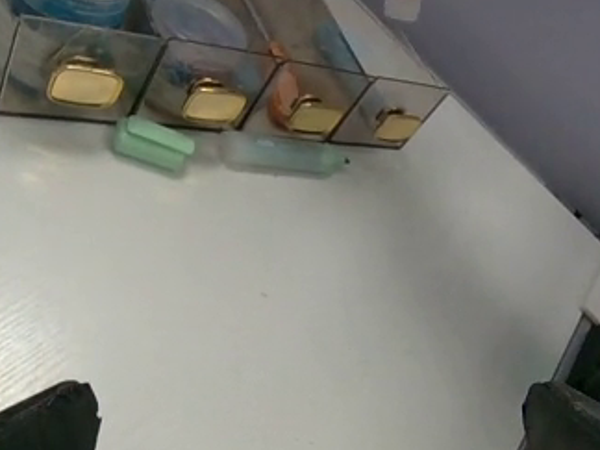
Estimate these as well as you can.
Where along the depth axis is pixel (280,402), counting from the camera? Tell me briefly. It's about 0.377 metres away.
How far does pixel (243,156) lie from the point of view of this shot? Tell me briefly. That's 0.484 metres.
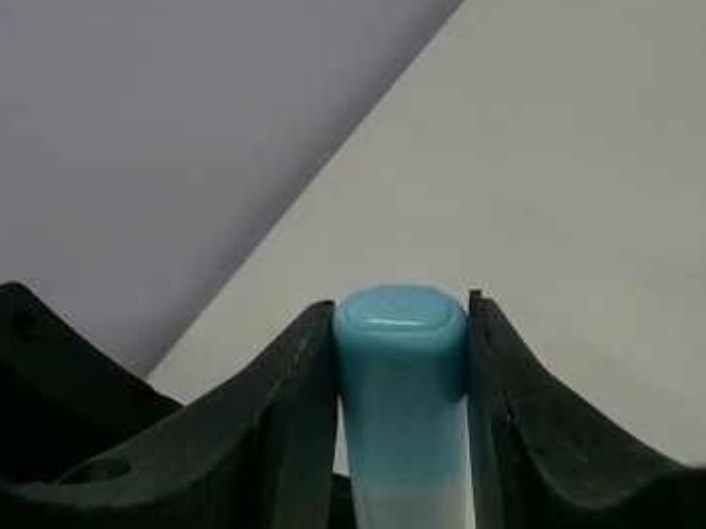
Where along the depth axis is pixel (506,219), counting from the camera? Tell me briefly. It's about 0.479 metres away.
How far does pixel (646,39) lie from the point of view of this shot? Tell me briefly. That's 0.481 metres.
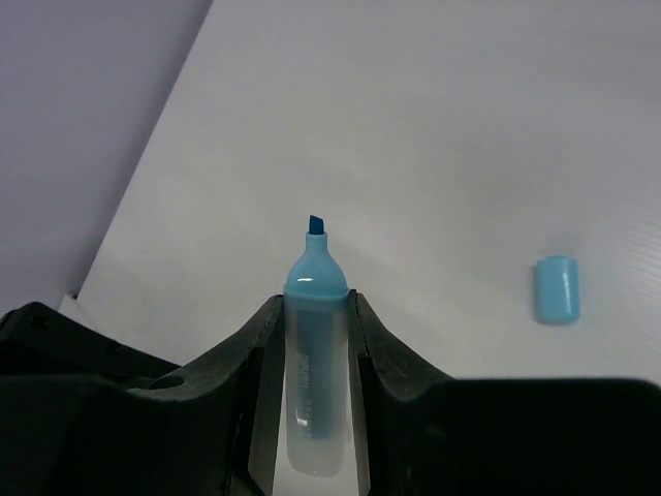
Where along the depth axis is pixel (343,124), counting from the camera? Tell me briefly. It's about 0.398 metres away.
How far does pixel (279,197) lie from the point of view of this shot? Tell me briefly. That's 0.424 metres.
